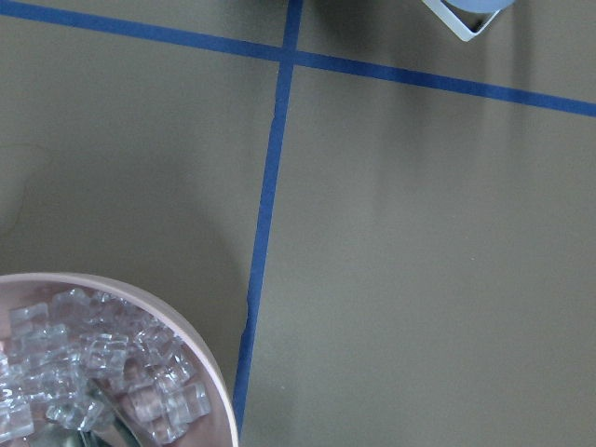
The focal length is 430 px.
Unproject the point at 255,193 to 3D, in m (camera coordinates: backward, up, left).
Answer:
(-0.315, 0.021, 0.032)

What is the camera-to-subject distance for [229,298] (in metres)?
0.320

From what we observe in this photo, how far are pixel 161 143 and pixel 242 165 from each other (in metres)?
0.059

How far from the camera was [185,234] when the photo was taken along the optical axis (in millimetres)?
313

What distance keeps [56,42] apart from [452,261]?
326mm

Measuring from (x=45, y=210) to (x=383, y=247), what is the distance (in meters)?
0.246

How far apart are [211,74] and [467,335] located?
0.908 ft

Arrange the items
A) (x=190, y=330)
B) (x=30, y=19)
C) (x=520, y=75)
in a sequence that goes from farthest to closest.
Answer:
(x=520, y=75), (x=30, y=19), (x=190, y=330)

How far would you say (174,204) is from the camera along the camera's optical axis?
1.020 feet

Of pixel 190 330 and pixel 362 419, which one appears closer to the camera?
pixel 190 330

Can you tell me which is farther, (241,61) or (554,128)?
(554,128)

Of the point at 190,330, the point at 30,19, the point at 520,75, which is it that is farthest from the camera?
the point at 520,75

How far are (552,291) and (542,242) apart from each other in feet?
0.136

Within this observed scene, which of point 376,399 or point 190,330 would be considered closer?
point 190,330

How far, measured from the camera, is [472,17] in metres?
0.307

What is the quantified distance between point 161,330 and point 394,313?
17.1 centimetres

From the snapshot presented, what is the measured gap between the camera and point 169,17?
0.980 feet

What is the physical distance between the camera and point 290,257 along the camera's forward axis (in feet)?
1.056

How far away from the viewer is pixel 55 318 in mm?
275

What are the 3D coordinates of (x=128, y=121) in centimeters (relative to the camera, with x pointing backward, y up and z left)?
(-30.3, 7.1, 12.0)

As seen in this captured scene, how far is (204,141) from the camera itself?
12.14 inches

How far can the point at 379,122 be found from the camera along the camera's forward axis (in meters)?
0.318

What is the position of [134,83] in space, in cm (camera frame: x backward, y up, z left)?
(-30.1, 9.7, 11.5)
